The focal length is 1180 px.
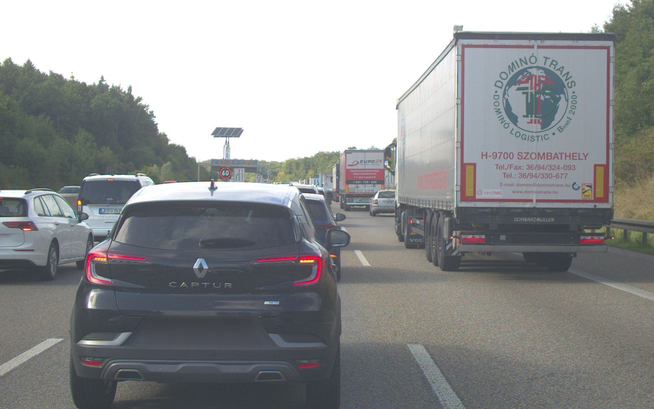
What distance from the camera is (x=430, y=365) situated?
34.0 ft

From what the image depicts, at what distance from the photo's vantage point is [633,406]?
8430 mm

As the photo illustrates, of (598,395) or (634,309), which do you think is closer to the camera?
(598,395)

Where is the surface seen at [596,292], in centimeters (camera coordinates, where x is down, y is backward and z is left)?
(131, -1759, -402)

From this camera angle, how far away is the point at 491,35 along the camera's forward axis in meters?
18.7

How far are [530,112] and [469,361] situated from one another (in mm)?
8940

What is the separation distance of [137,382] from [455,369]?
357 centimetres

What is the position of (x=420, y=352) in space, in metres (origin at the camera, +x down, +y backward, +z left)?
(1.38, -11.10, -0.87)

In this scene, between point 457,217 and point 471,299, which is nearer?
point 471,299

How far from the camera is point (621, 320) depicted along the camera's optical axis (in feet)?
45.8

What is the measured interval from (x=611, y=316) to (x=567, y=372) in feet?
15.6

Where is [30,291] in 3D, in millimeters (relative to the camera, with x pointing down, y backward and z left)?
(1253, -17210, 4315)

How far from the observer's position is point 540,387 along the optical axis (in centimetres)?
930

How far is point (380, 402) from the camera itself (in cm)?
856

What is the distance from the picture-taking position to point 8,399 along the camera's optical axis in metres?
8.48

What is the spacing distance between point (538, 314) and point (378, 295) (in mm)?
3079

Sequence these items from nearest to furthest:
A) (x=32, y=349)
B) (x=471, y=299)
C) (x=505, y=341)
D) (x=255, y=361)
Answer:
1. (x=255, y=361)
2. (x=32, y=349)
3. (x=505, y=341)
4. (x=471, y=299)

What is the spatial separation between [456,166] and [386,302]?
355 cm

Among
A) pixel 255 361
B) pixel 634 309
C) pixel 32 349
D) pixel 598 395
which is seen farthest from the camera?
pixel 634 309

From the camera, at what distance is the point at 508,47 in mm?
18627

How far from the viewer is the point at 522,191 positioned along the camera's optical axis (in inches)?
737

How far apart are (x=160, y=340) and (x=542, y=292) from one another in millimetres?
11872

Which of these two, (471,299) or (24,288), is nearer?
(471,299)
